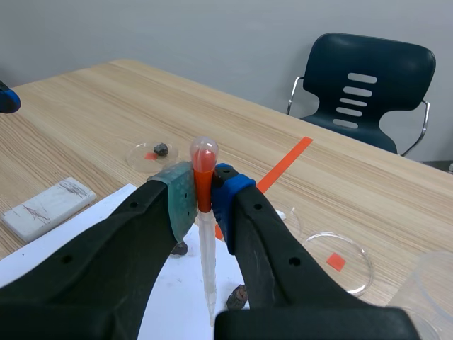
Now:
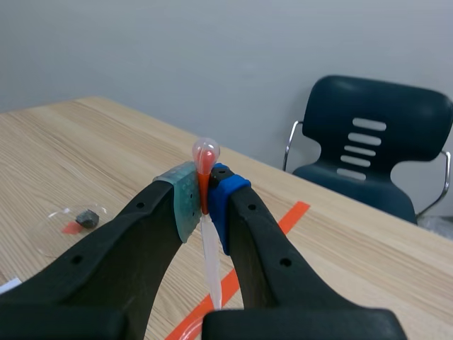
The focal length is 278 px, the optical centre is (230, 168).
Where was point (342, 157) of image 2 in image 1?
[337, 109]
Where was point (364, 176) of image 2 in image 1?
[356, 125]
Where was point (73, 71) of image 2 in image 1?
[95, 34]
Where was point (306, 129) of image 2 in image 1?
[307, 84]
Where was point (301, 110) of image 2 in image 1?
[302, 66]
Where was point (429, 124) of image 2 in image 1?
[413, 76]
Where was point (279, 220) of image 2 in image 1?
[290, 149]
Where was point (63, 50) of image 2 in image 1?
[85, 15]
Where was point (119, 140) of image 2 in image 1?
[159, 95]
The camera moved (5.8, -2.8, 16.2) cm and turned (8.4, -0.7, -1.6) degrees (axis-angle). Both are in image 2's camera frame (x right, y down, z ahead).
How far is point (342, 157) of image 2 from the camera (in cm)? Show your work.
Same point in image 1: (337, 109)
Lens distortion: small
Without the rotation = (337, 109) rotated by (-8.4, 0.7, 1.6) degrees = (340, 153)
Disparity in y = 153 − 157 = -4 px, too small to triangulate
Estimated depth ≈ 104.9 cm
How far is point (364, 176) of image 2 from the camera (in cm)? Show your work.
Same point in image 1: (356, 125)
Lens distortion: small
Without the rotation = (356, 125) rotated by (-8.4, 0.7, 1.6) degrees = (359, 170)
Disparity in y = 170 − 176 = -6 px, too small to triangulate
Estimated depth ≈ 106.6 cm
